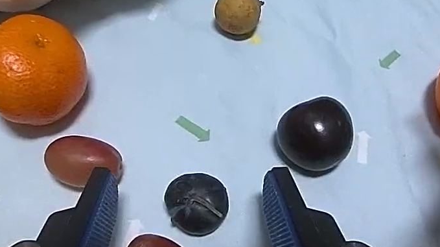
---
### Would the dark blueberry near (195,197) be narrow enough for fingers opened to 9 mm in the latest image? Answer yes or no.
no

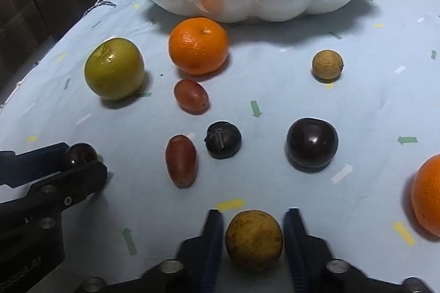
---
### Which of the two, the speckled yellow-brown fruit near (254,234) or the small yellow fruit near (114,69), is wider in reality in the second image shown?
the small yellow fruit

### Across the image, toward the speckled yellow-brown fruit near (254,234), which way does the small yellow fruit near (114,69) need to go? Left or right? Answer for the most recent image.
right

